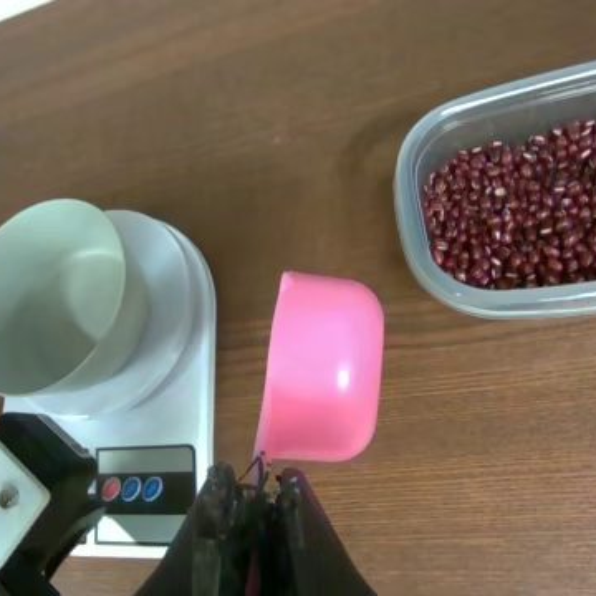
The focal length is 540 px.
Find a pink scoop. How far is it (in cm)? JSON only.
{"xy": [328, 325], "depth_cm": 10.1}
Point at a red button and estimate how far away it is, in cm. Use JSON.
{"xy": [111, 487], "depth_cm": 32.4}
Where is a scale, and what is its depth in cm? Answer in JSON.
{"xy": [136, 419], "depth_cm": 32.9}
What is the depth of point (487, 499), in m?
0.274
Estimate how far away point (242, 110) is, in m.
0.416
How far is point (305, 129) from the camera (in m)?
0.390
